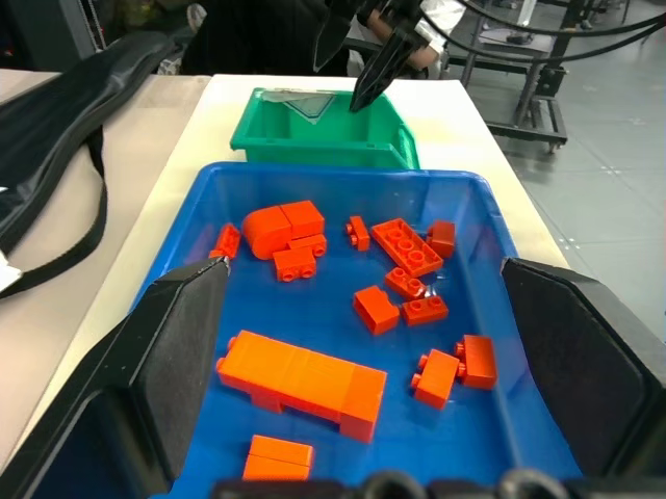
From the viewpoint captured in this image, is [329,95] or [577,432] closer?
[577,432]

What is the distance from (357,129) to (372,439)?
31.9 centimetres

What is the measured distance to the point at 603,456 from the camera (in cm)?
6.6

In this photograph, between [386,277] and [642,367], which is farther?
[386,277]

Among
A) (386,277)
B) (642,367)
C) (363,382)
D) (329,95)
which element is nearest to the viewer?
(642,367)

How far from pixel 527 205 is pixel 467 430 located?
0.250 m

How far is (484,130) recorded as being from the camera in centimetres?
52.7

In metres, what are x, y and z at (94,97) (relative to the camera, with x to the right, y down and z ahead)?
(-0.279, -0.180, 0.481)

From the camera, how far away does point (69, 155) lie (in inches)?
15.58

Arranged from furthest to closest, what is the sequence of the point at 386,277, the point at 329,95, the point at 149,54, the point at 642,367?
the point at 149,54
the point at 329,95
the point at 386,277
the point at 642,367

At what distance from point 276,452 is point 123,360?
15.7cm

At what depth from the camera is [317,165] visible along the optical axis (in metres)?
0.339

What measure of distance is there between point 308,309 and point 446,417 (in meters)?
0.114

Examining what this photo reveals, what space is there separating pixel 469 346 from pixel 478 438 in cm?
5.3

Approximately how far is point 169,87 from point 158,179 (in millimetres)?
249

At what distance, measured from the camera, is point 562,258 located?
13.45 inches

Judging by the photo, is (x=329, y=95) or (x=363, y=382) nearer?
(x=363, y=382)

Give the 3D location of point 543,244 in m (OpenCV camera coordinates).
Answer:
(0.183, -0.005, 0.354)

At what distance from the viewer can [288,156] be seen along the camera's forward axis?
1.123 feet

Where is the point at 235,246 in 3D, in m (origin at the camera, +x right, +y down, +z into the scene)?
(-0.077, -0.003, 0.330)

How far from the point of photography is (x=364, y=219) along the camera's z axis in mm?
357

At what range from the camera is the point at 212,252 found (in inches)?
12.35

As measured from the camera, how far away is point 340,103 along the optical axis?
0.427 m
